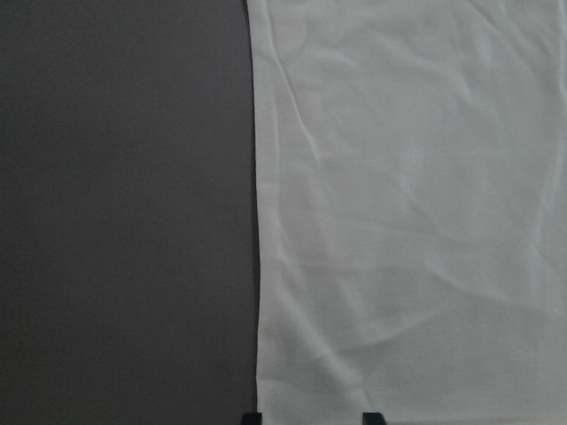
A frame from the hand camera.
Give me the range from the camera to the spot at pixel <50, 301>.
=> The spot at pixel <50, 301> sits 6.4 in from the camera.
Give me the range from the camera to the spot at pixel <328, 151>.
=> The spot at pixel <328, 151> sits 7.3 in from the camera.
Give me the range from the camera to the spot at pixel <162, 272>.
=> The spot at pixel <162, 272> sits 6.7 in from the camera.
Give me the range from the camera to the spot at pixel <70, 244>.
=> The spot at pixel <70, 244> sits 6.5 in from the camera.
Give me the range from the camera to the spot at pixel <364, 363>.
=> The spot at pixel <364, 363> sits 6.9 in from the camera.
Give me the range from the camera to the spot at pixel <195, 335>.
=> The spot at pixel <195, 335> sits 6.6 in from the camera.
